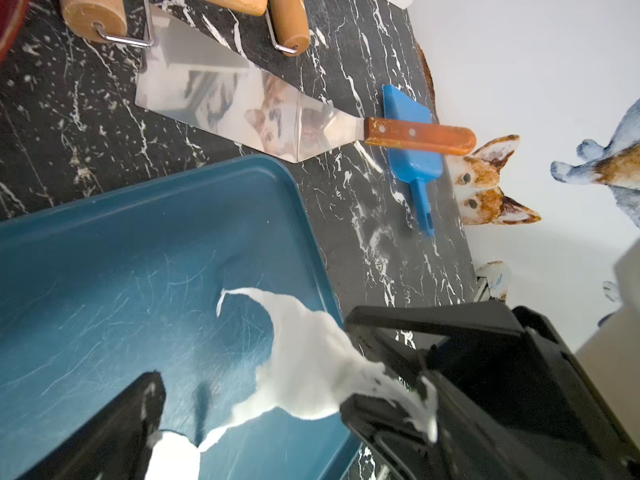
**Given 850 millimeters, is point (416, 247) nearer the camera than that?**
yep

**how far away is point (518, 281) from the camera in this shot
In mm, please. Digits only.**
543

**Say which is nearer to the lens: point (230, 293) or point (14, 331).**
point (14, 331)

**distance camera point (260, 355)
In mm, please. Digits only.**
200

**So how far away from us is point (101, 310) in this picture (mm)? Digits only.**
135

**What's the range from the camera to point (131, 190) (mm)? Digits only.**
142

**I want to know how far point (518, 281) is from point (14, 331). In mm, please. Digits only.**
666

**What's the length of the vector from point (230, 293) to point (131, 190) (mm)? Digits only.**
88

